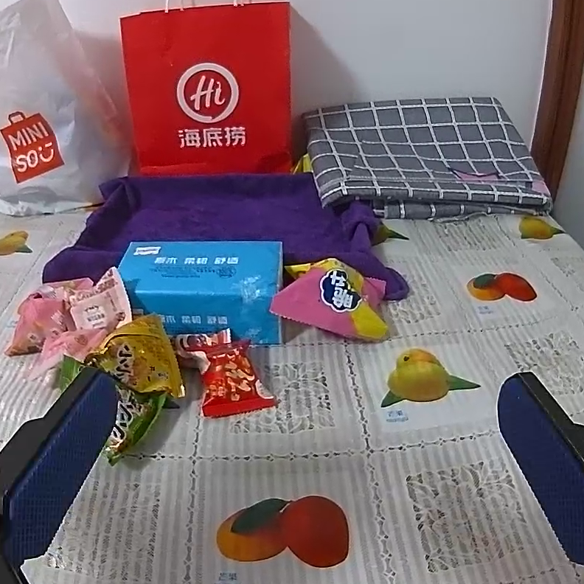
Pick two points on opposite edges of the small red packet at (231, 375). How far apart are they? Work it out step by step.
Real size: about 5.3 cm
Endpoints: (225, 345), (239, 412)
Size in the image = sqrt((239 - 225)^2 + (412 - 345)^2) = 68 px
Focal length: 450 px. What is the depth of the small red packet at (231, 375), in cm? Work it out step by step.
Distance from the camera = focal length * real size / size in the image = 450 * 5.3 / 68 = 35.1 cm
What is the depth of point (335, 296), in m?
0.369
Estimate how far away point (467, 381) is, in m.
0.350
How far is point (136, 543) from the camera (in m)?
0.227
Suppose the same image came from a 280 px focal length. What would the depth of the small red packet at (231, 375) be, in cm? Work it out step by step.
Distance from the camera = focal length * real size / size in the image = 280 * 5.3 / 68 = 21.8 cm
